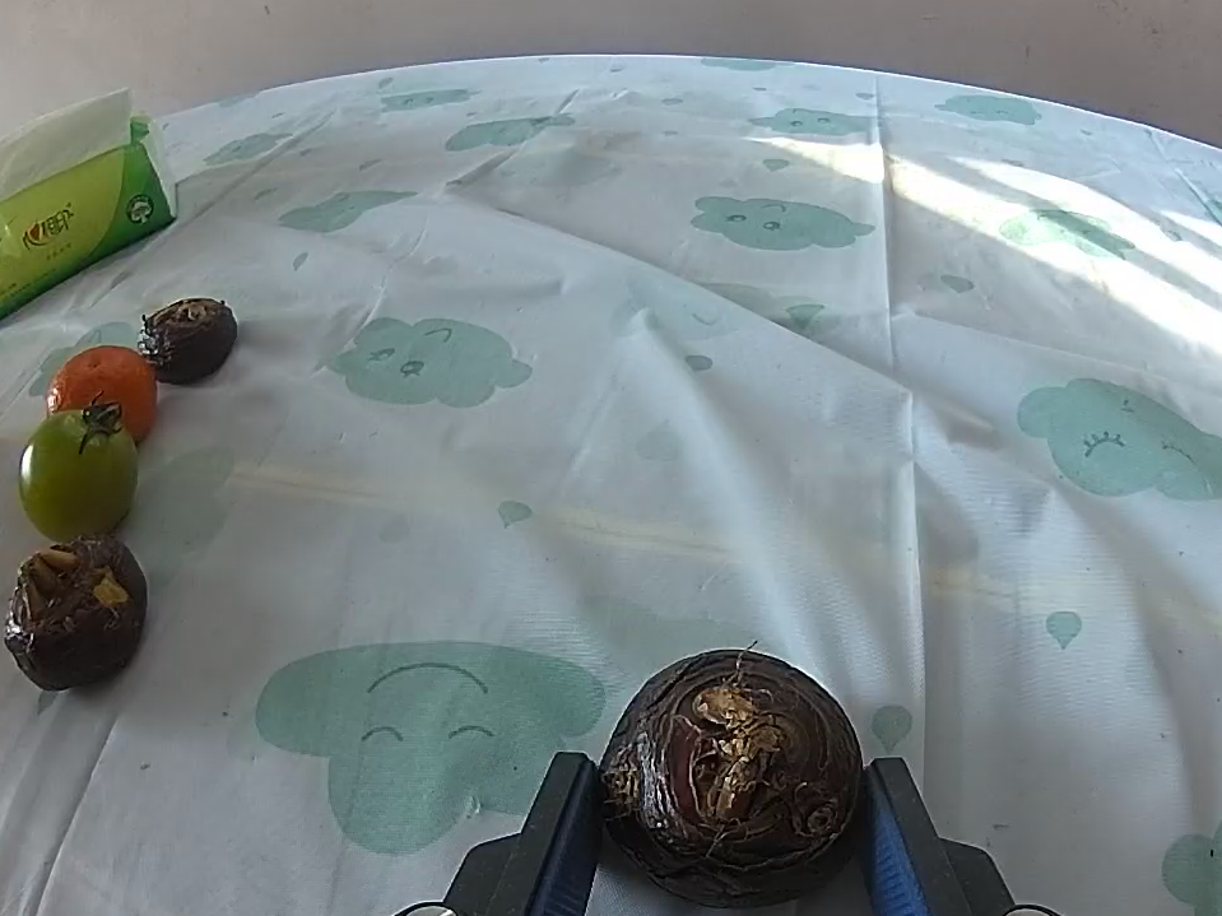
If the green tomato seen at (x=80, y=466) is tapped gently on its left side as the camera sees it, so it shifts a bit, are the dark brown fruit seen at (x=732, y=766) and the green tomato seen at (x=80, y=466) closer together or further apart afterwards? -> closer together
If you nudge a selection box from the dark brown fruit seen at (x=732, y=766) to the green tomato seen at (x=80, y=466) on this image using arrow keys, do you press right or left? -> left
